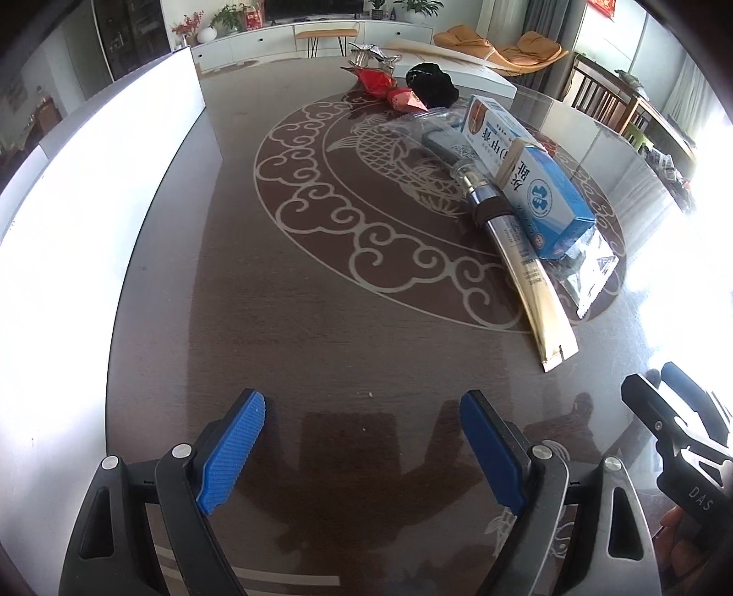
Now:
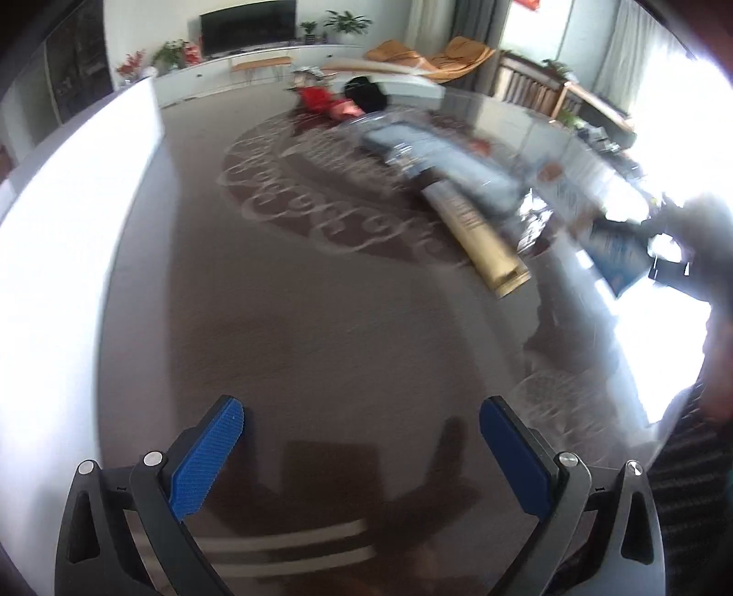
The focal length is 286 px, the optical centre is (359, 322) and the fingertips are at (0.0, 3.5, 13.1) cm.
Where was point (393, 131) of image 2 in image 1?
[457, 135]
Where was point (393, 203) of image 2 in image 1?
[447, 231]
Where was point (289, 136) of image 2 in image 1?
[340, 125]
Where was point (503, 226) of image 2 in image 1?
[565, 277]
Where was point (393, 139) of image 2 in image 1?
[457, 145]
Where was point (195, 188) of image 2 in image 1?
[228, 179]
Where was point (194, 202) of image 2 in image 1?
[226, 198]
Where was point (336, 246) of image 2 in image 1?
[376, 283]
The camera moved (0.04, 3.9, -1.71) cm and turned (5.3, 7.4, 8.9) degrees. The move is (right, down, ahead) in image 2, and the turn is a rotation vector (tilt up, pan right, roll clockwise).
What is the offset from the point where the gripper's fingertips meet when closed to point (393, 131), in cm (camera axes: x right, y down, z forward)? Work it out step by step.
Same point in image 1: (457, 135)
Lens distortion: large, but it mostly cancels out here
Without the rotation = (457, 135) rotated by (-5.3, -7.4, -8.9) degrees = (388, 166)
Parallax in y = 166 - 131 = 35 px
Pixels from centre = 166 - 322 = -156 px
Depth = (focal length × move down - pixels from centre × move ahead) / parallax = (286 × 3.9 - (-156) × (-1.71)) / 35 = (1115.4 - 266.76) / 35 = 848.64 / 35 = 24.2 cm
Right of the camera ≈ 3.5 cm
Down from the camera ≈ -19.4 cm
Offset = (right, down, depth) - fingertips = (3.5, -19.4, 24.2) - (0.0, 3.5, 13.1) = (3.5, -22.9, 11.1) cm
Would the fingertips close on that exact spot? no
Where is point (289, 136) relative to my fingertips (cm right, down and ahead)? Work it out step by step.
Same point in image 1: (340, 125)
Lens distortion: too large to triangulate
Depth ≈ 24.2 cm
Right of the camera ≈ -7.1 cm
Down from the camera ≈ -19.2 cm
Offset = (right, down, depth) - fingertips = (-7.1, -19.2, 24.2) - (0.0, 3.5, 13.1) = (-7.1, -22.7, 11.1) cm
Would the fingertips close on that exact spot? no
